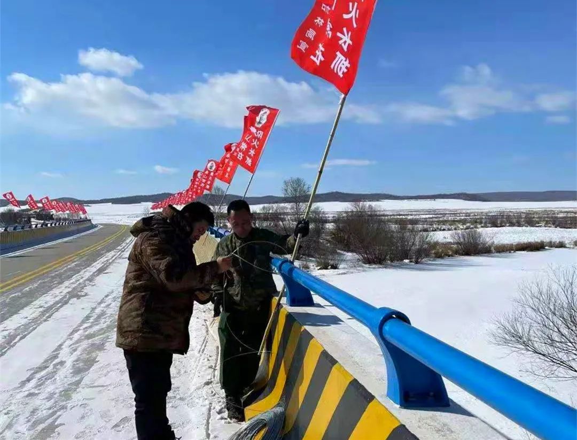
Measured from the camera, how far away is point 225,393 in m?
4.12

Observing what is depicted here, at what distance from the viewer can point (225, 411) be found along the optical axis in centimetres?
421

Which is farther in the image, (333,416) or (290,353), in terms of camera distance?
(290,353)

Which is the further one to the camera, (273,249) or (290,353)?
(273,249)

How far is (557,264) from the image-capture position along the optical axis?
2066 centimetres

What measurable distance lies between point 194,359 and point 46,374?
1772 millimetres

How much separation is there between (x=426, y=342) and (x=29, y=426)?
4065 millimetres

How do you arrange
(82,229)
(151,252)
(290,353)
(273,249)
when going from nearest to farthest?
(151,252) < (290,353) < (273,249) < (82,229)

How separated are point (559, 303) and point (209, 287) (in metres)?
7.94

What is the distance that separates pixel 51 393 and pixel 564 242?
37102 millimetres

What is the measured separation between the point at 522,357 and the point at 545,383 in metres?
1.07

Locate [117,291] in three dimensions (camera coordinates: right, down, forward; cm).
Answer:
(-433, 181, 1146)

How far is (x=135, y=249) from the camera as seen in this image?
9.83ft

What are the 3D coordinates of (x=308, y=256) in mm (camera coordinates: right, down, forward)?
(995, 1805, 22469)

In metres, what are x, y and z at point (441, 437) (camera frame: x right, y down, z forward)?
(0.59, 0.84, 1.75)

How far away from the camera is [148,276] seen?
118 inches

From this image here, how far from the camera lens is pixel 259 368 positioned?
4.19m

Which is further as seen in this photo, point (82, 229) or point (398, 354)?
point (82, 229)

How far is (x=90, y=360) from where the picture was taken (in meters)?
6.03

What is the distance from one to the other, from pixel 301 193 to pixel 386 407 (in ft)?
98.3

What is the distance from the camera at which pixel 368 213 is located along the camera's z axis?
88.0ft

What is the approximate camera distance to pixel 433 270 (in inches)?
757

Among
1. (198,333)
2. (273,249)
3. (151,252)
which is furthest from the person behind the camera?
(198,333)
